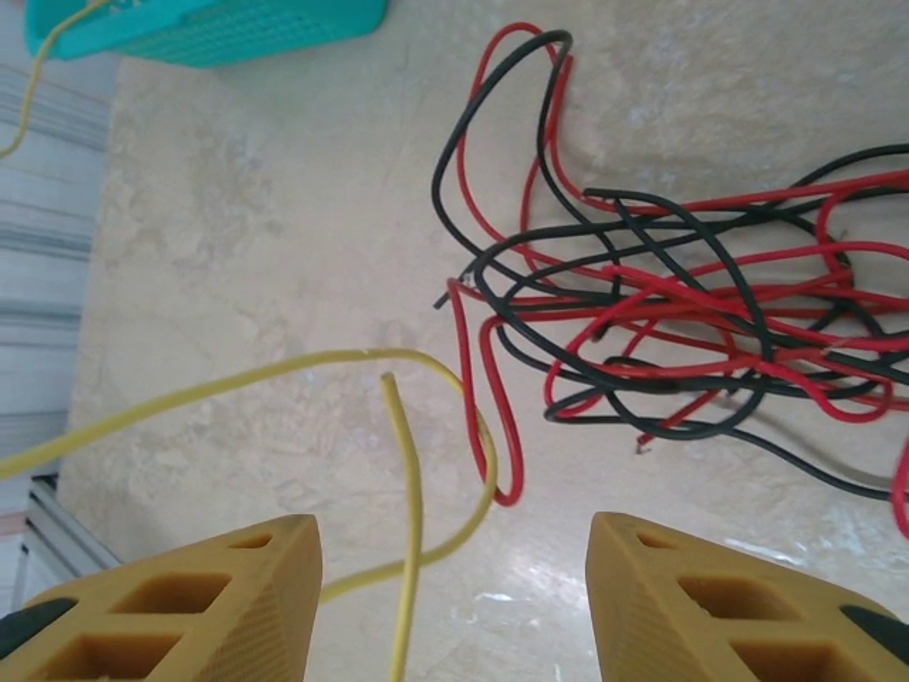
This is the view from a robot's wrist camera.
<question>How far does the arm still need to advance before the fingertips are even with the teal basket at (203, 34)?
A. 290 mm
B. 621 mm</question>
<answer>A</answer>
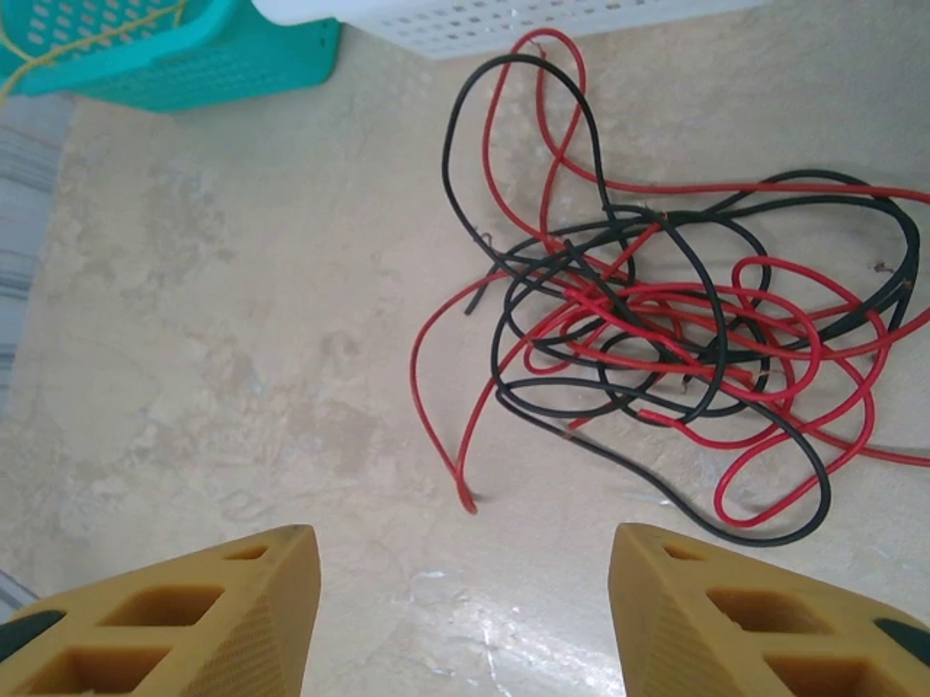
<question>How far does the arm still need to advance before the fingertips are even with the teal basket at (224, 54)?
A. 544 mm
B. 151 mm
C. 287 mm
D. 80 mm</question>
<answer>C</answer>
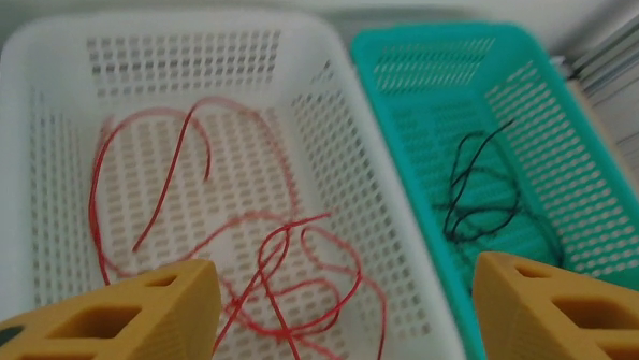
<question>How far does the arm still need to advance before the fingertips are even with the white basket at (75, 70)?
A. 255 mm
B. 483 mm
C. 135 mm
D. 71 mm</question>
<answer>A</answer>
